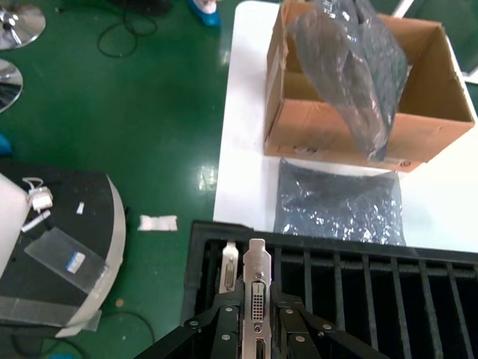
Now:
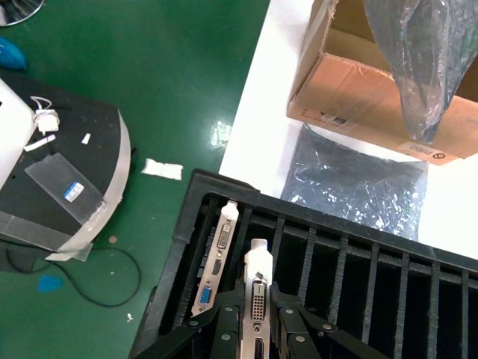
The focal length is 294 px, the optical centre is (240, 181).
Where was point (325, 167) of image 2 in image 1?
[307, 193]
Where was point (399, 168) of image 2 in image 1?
[373, 181]
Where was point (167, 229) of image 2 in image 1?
[172, 281]
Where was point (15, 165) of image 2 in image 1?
[14, 248]
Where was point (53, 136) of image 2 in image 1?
[48, 212]
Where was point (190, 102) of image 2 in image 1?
[173, 154]
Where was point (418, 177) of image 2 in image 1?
[392, 186]
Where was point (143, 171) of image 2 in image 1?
[139, 229]
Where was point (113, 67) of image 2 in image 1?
[95, 136]
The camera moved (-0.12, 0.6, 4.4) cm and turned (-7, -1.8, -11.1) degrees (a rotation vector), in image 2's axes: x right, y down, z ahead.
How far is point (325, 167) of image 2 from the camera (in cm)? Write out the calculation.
Match in image 1: (307, 193)
Lens distortion: small
Corrected for the turn = (307, 193) rotated by (7, 1.8, 11.1) degrees = (317, 171)
Disparity in x = 317 - 325 = -8 px, too small to triangulate
Depth ≈ 48.7 cm
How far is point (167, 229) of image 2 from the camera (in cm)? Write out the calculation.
Match in image 1: (172, 281)
Lens distortion: small
Corrected for the turn = (172, 281) rotated by (7, 1.8, 11.1) degrees = (170, 229)
Disparity in x = 170 - 167 = 3 px, too small to triangulate
Depth ≈ 109.9 cm
